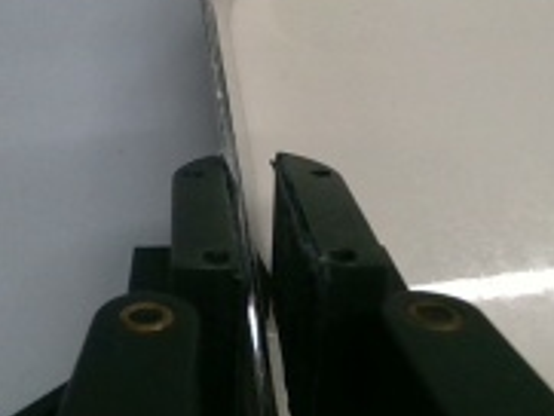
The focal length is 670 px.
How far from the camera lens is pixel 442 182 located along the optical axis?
0.123 metres

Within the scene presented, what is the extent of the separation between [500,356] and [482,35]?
9.2 centimetres

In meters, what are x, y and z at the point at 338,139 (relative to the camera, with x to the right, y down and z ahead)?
(0.011, -0.013, 0.122)

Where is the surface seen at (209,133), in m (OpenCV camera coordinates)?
(-0.013, -0.014, 0.126)

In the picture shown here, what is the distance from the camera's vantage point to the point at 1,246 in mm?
112

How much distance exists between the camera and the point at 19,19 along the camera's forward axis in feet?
0.418

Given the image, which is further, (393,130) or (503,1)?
(503,1)

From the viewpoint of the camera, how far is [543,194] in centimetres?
13.9

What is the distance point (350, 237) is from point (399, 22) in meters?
0.073

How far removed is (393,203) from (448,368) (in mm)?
56

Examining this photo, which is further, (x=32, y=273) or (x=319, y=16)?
(x=319, y=16)

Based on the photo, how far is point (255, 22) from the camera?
5.10 inches

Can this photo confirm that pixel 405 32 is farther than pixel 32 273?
Yes

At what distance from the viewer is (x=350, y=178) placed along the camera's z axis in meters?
0.119

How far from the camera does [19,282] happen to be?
0.363 feet

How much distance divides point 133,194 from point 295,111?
3.3 cm

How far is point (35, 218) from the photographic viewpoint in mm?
115

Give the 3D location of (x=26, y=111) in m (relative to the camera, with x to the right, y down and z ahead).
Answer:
(-0.048, -0.018, 0.121)

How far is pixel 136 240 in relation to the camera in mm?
117

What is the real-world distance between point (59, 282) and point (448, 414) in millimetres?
74

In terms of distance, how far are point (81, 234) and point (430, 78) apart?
73mm
